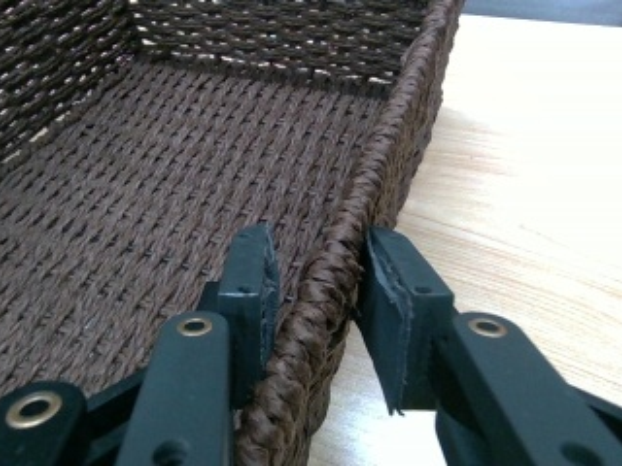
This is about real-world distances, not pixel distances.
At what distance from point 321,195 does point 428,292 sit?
6.57 inches

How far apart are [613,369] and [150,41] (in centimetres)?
37.0

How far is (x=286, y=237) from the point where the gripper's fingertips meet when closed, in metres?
0.11

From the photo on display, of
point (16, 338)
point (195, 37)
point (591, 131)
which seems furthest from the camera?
point (195, 37)

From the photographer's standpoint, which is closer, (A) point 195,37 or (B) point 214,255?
(B) point 214,255

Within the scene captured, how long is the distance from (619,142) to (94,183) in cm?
33.1

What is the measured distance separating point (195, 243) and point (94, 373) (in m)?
0.08

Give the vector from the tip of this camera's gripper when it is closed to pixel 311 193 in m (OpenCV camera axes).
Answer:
(-0.001, -0.029, 0.129)

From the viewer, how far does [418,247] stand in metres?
0.23

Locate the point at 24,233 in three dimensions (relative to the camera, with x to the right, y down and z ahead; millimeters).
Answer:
(-167, 1, 234)

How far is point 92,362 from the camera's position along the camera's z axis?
0.18 meters

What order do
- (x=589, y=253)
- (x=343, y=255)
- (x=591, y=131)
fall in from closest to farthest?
1. (x=343, y=255)
2. (x=589, y=253)
3. (x=591, y=131)

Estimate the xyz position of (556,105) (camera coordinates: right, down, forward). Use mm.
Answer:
(169, -88, 302)

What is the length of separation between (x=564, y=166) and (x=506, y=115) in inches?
2.14

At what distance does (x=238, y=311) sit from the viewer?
7.5cm

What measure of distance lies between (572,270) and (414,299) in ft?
0.60

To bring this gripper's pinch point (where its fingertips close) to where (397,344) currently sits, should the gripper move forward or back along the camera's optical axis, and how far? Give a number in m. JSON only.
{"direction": "back", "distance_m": 0.033}

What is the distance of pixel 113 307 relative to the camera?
0.20 m

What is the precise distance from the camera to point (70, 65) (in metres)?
0.29

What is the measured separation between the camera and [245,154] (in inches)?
10.47

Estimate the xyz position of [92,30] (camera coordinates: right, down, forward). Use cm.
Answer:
(-16.2, -15.1, 30.0)

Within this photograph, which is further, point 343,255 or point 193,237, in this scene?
point 193,237

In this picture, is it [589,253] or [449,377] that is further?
[589,253]

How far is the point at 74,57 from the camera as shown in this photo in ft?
0.96

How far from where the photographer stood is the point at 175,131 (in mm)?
283

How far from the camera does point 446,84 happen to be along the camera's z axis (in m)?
0.32

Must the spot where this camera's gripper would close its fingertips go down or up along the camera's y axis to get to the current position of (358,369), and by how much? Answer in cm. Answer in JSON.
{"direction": "down", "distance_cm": 5.5}
